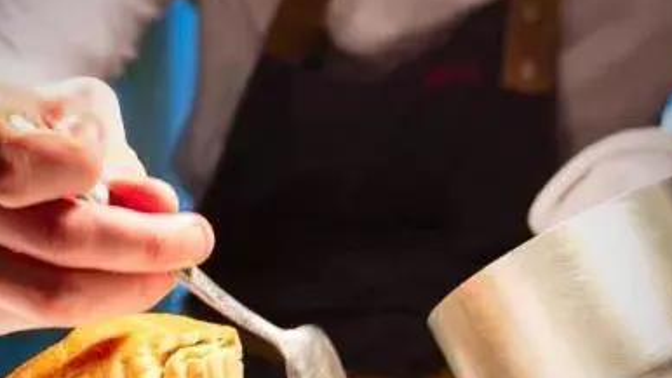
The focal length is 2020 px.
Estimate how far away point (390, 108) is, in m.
1.027
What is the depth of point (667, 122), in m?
1.042
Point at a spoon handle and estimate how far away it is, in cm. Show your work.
Pixel: (228, 305)
Edge pixels: (178, 272), (279, 342)
Size in pixels = sqrt((279 - 178)**2 + (342 - 272)**2) = 123 px
Physical size ~ 5.1 cm
Distance = focal length * physical size / size in pixels = 2020 * 5.1 / 123 = 83.8 cm
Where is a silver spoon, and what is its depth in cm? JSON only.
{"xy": [300, 364], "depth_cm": 89.7}
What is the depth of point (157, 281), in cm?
79.4
